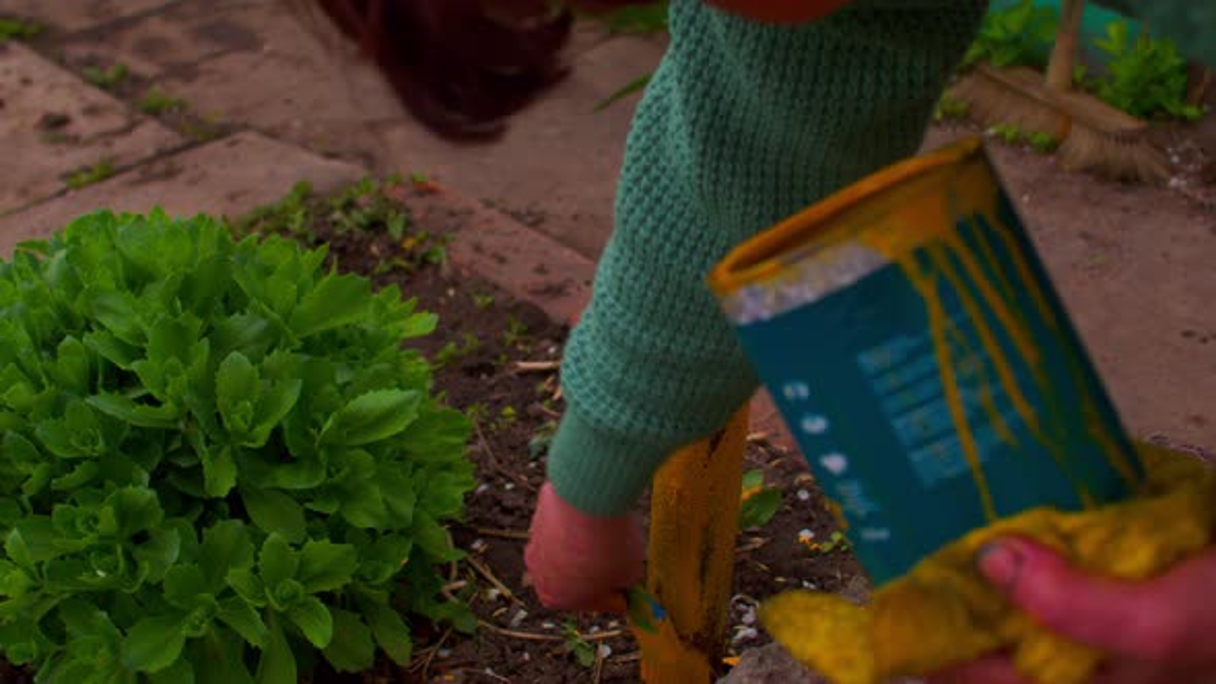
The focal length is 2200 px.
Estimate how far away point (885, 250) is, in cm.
75.7
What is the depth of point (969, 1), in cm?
89.8
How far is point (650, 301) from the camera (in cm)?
98.0
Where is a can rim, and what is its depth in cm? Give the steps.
Position in the image: (827, 215)
Edges: (710, 283), (977, 137)
Size in pixels = √((977 - 710)² + (283 - 137)²) = 304 px
Actual size ≈ 10.6 cm
Distance = focal length × actual size / size in pixels = 2200 × 10.6 / 304 = 76.7 cm
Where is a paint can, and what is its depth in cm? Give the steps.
Position in the image: (924, 361)
Edges: (817, 204), (1031, 505)
Size in pixels = √((1031 - 817)² + (505 - 204)²) = 369 px
Actual size ≈ 12.9 cm
Distance = focal length × actual size / size in pixels = 2200 × 12.9 / 369 = 76.9 cm
